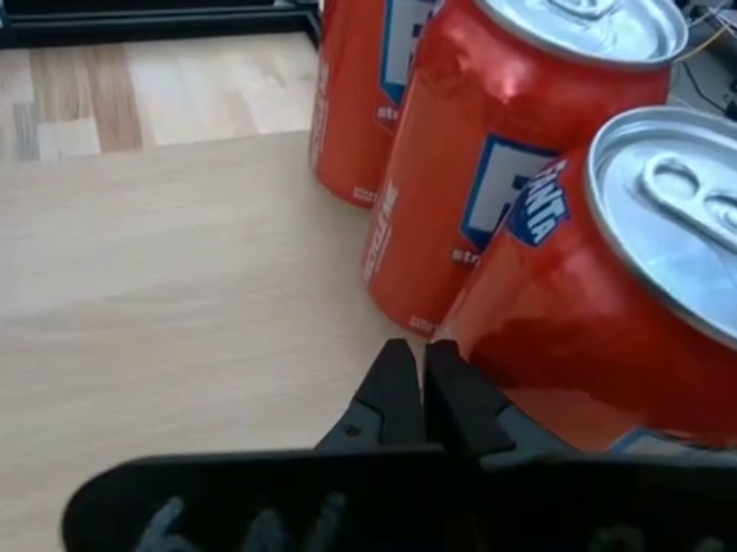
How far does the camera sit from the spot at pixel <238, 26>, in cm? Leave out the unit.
52.1

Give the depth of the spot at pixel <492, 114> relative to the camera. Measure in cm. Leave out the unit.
11.3

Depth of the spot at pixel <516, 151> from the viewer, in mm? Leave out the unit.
116

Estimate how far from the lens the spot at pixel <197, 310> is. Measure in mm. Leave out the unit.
189

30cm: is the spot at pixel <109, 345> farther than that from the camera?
no

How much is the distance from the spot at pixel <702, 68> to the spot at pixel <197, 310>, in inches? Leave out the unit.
114.9

